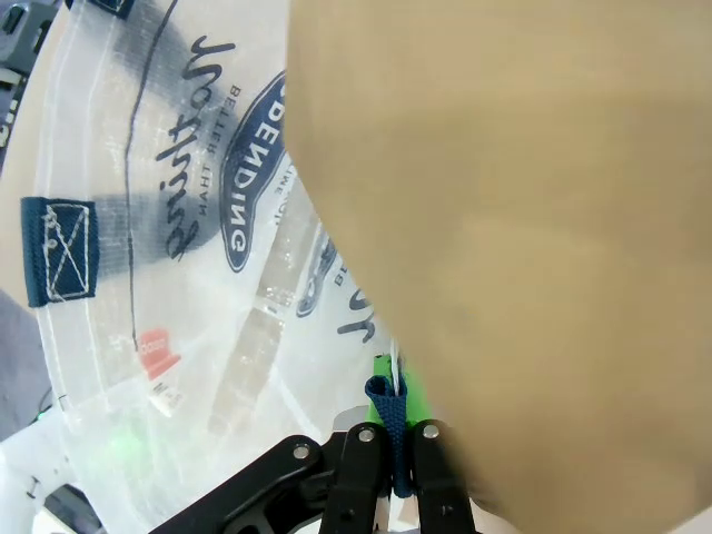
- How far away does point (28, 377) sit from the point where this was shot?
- 42.6 centimetres
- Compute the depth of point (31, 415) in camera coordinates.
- 43.8 centimetres
